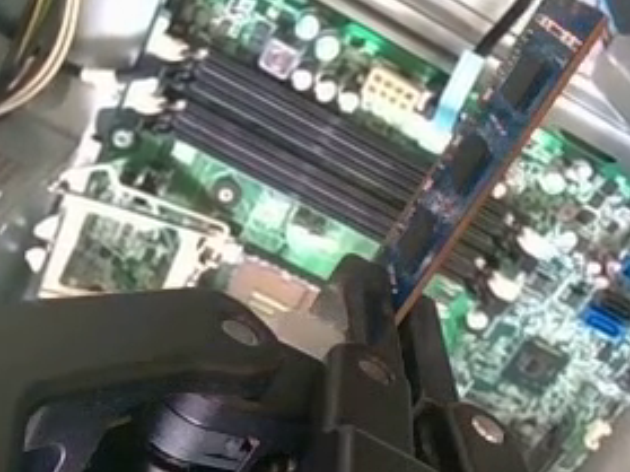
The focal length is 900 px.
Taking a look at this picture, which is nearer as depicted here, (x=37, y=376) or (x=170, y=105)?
(x=37, y=376)

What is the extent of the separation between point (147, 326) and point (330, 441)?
25mm

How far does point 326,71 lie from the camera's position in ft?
1.081

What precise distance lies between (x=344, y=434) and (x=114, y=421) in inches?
0.99

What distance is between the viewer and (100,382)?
0.091m

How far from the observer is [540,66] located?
0.143m

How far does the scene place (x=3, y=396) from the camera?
3.20 inches

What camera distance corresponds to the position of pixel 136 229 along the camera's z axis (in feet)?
1.177

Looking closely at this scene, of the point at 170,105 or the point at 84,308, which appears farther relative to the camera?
the point at 170,105

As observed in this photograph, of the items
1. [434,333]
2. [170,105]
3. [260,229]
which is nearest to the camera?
[434,333]

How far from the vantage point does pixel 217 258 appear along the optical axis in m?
0.357

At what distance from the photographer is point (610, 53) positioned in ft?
1.070

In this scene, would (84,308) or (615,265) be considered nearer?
(84,308)

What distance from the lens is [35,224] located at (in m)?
0.332

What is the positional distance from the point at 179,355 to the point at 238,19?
0.799ft

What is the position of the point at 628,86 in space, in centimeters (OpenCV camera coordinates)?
(10.2, -4.8, 29.3)

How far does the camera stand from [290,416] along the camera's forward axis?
0.358ft

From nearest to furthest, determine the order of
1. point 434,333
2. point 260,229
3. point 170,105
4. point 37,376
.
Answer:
point 37,376 < point 434,333 < point 170,105 < point 260,229

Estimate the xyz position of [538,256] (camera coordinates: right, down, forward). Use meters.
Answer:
(0.084, 0.008, 0.333)

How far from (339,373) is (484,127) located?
5.6 cm

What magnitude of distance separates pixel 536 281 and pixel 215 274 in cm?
12.9

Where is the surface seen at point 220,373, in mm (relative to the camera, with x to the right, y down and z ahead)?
(-11, 16, 102)
